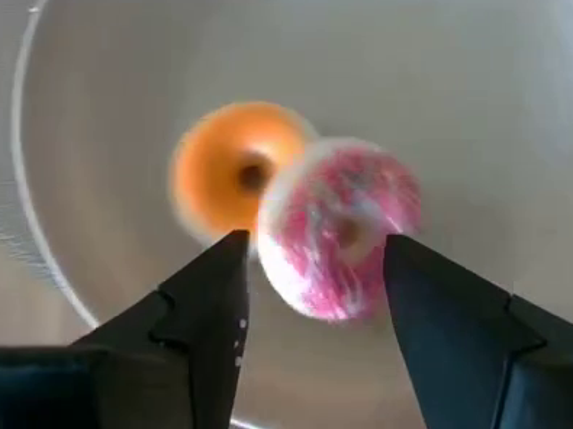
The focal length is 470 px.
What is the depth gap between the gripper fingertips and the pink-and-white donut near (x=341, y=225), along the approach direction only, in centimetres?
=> I'd say 0.8 cm.
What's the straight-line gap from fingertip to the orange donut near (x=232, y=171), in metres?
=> The fingertips are 0.045 m from the orange donut near (x=232, y=171).
